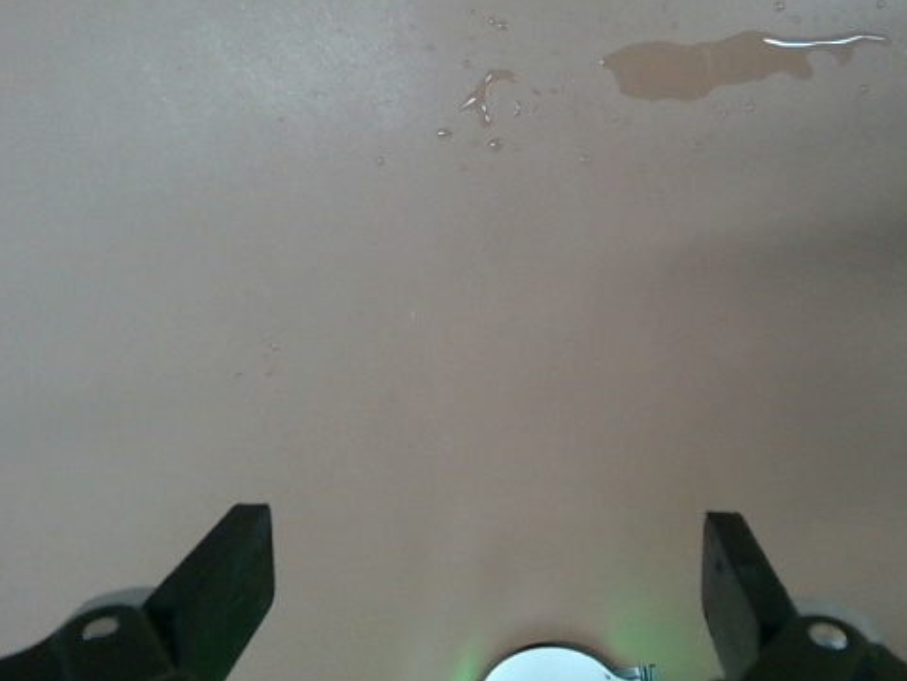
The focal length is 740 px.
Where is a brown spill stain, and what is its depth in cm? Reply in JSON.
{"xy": [662, 69], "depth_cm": 58.4}
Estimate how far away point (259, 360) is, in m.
0.646
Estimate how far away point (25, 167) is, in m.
0.603
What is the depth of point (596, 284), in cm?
62.8
